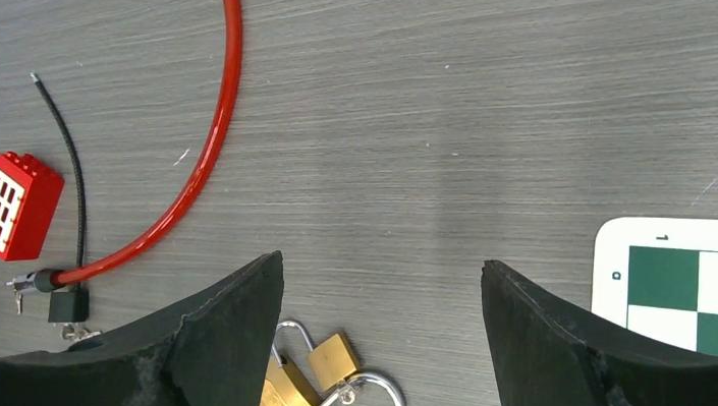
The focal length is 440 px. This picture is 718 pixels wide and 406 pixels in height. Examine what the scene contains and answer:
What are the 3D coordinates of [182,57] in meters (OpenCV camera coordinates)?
(-0.165, -0.137, 0.427)

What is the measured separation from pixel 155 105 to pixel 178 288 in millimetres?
178

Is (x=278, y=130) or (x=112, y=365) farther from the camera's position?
(x=278, y=130)

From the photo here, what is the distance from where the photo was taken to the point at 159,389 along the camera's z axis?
72 mm

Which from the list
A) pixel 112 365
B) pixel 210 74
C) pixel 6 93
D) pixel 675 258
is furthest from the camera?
pixel 6 93

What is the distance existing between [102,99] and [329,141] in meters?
0.271

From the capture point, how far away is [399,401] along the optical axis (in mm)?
320

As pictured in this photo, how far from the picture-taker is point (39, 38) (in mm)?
517

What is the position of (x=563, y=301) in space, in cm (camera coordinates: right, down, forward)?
(4.8, 2.3, 9.9)

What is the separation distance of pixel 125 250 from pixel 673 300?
1.470ft

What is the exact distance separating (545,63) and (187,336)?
28.7cm

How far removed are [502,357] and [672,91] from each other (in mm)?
238

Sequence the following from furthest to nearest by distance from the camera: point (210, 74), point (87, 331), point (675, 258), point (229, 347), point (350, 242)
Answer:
point (87, 331) → point (210, 74) → point (350, 242) → point (675, 258) → point (229, 347)

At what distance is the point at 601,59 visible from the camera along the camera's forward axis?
27.8 centimetres

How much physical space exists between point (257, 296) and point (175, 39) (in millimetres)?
385

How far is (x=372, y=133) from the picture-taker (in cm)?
34.3

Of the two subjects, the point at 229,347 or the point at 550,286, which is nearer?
the point at 229,347

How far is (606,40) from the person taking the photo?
27.7 cm

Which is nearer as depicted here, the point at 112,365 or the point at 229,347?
the point at 112,365

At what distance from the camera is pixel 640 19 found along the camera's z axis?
0.884ft

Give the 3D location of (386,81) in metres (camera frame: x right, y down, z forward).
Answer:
(0.022, -0.093, 0.340)

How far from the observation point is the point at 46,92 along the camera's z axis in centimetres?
50.8

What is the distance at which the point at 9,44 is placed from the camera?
0.539 m
